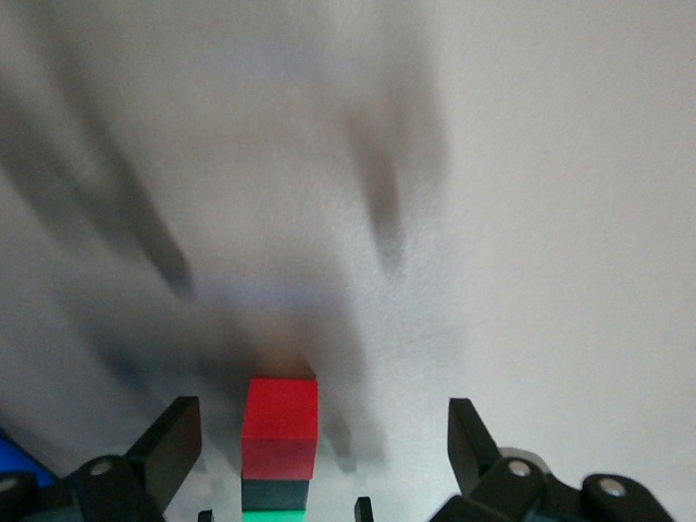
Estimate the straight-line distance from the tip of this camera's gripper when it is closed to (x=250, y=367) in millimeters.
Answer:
63

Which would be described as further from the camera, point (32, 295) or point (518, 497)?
point (32, 295)

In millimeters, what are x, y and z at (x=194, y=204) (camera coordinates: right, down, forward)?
(-60, -23, 161)

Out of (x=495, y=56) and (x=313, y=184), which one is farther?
(x=313, y=184)

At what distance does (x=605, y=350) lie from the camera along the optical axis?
0.227m

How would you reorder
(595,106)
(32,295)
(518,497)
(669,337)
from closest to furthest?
(518,497)
(595,106)
(32,295)
(669,337)

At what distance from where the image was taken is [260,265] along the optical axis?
0.588ft

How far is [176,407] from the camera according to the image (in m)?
0.139

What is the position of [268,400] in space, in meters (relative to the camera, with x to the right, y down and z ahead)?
(-0.039, 0.064, 0.199)

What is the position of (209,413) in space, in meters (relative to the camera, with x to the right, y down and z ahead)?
(-0.077, 0.080, 0.227)

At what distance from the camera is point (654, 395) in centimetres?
25.4

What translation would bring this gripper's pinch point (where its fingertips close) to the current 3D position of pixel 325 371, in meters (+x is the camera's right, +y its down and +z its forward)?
(-0.003, -0.007, 0.054)

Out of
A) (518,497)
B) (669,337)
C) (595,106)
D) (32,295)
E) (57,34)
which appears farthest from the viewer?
(669,337)

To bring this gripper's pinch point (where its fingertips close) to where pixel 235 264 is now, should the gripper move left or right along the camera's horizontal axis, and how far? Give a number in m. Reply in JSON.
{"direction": "left", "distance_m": 0.038}

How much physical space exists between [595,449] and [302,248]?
252mm

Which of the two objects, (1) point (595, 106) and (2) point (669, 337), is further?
(2) point (669, 337)

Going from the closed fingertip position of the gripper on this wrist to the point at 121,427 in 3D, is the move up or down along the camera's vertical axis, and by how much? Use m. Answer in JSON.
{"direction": "down", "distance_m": 0.026}

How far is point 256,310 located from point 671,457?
310 millimetres

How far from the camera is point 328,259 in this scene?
0.181 m

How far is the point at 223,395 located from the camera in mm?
220

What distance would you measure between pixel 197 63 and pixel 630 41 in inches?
5.59

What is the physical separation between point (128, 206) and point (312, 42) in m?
0.090

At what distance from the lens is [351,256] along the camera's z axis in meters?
0.181

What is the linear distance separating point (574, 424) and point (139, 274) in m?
0.266

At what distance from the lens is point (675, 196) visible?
17.4 cm

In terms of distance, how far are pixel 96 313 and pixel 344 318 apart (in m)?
0.110

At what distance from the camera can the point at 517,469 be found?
10.3cm
